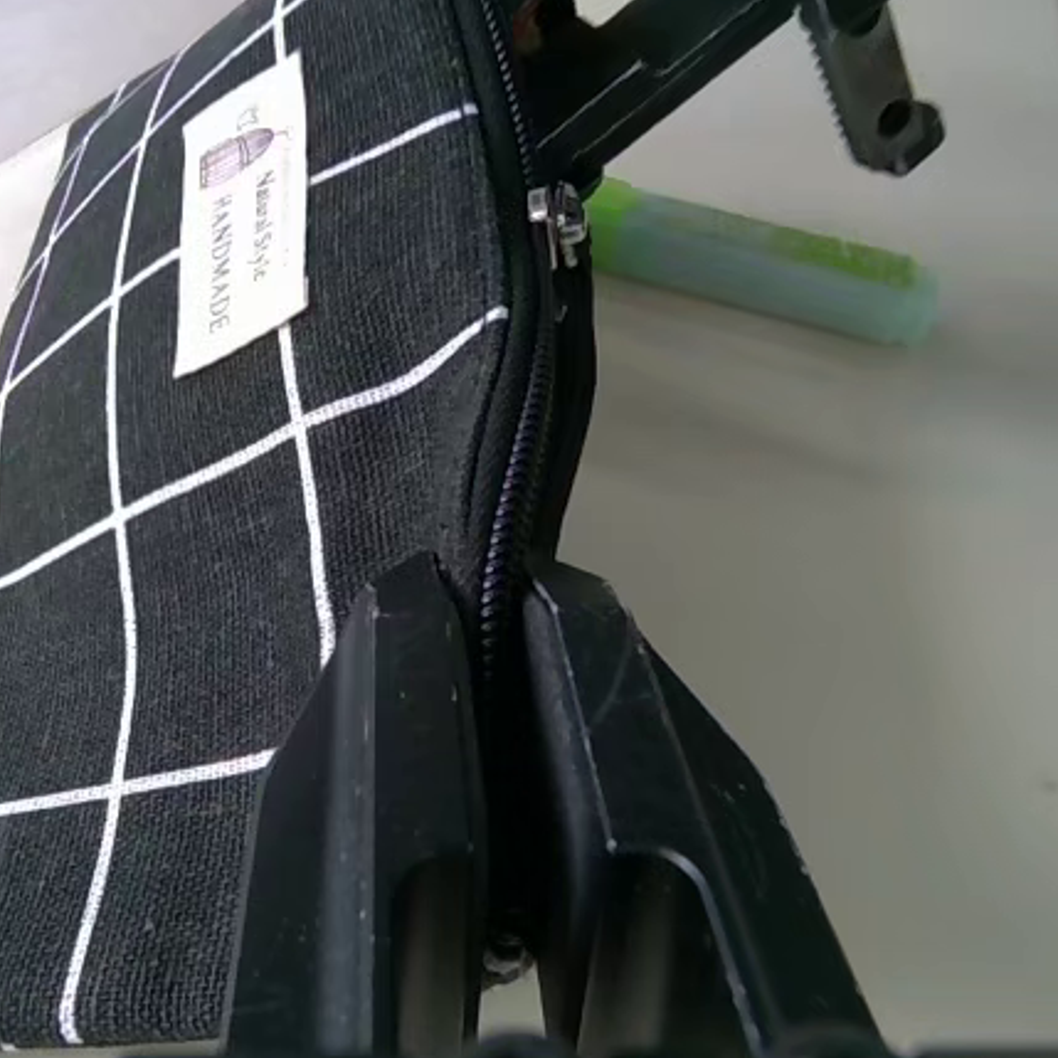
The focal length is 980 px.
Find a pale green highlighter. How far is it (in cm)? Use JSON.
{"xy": [869, 294], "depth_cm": 21.3}
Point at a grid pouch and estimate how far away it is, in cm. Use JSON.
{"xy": [8, 874], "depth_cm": 12.9}
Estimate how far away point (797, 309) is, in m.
0.22
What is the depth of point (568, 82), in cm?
14.4
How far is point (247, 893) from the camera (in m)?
0.06
